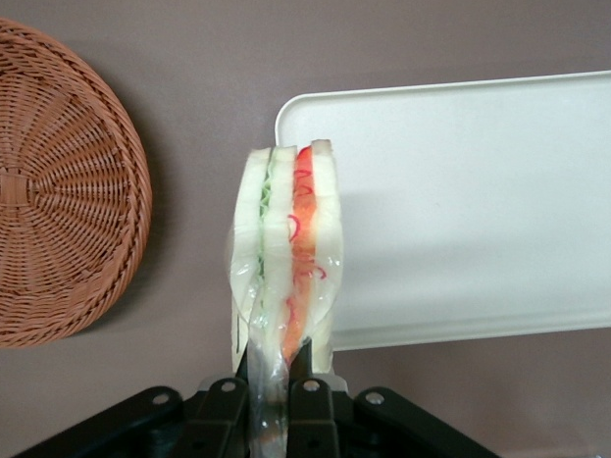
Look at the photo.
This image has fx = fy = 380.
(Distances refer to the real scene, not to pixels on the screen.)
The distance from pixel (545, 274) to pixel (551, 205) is 0.075 metres.
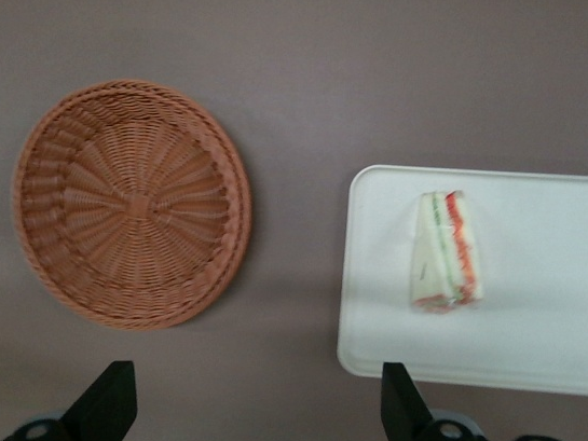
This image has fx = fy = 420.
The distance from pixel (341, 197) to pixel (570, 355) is 0.344 metres.
